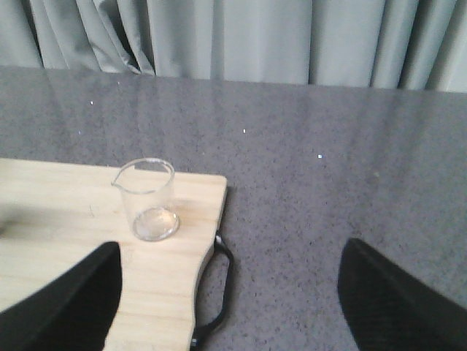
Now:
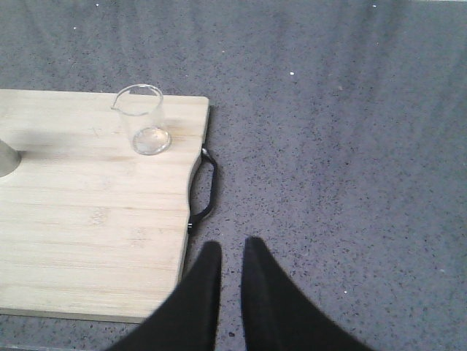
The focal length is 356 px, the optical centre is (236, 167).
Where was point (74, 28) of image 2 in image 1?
[91, 102]
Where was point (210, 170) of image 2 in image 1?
[224, 264]
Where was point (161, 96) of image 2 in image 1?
[172, 173]
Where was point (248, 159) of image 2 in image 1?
[271, 252]
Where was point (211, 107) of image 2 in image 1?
[228, 187]
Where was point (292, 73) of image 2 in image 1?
[320, 156]
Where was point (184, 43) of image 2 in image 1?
[204, 121]
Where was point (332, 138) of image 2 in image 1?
[374, 232]
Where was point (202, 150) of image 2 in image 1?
[216, 238]
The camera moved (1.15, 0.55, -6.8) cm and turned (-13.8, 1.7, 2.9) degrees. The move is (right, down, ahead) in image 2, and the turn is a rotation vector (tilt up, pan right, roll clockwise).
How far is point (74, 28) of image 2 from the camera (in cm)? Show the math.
Same point in image 1: (91, 102)
Lens distortion: small
Without the rotation = (91, 102) rotated by (13.8, -1.7, -2.9) degrees = (61, 15)
Parallax in x = 61 - 74 = -13 px
Pixels from centre = 61 - 236 = -175 px
Depth = (focal length * move right - pixels from centre * move ahead) / parallax = (356 * 1.15 - (-175) * (-6.8)) / (-13) = (409.4 - 1190) / (-13) = -780.6 / (-13) = 60.0 cm
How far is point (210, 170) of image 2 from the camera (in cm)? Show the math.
Same point in image 1: (224, 264)
Lens distortion: small
Without the rotation = (224, 264) rotated by (13.8, -1.7, -2.9) degrees = (217, 177)
Parallax in x = 217 - 210 = 7 px, too small to triangulate
Estimated depth ≈ 39.9 cm
